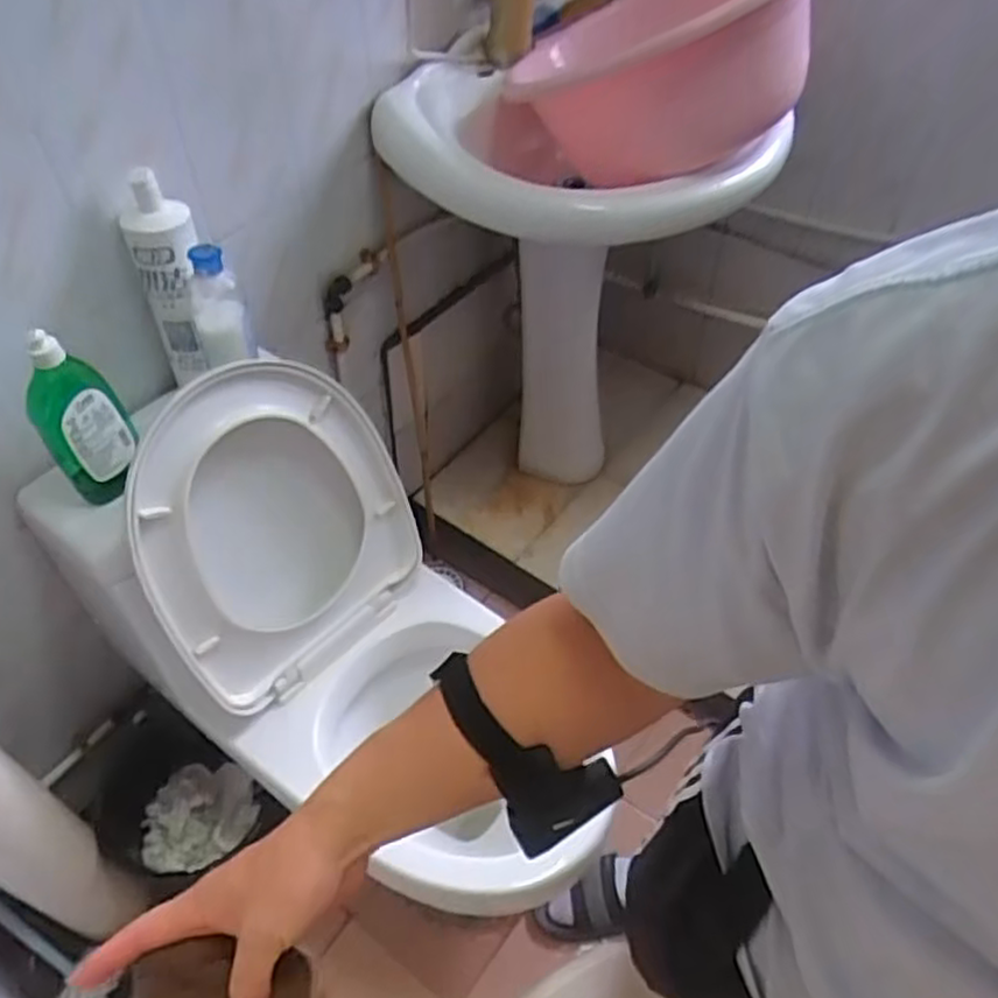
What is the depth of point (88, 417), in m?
0.84
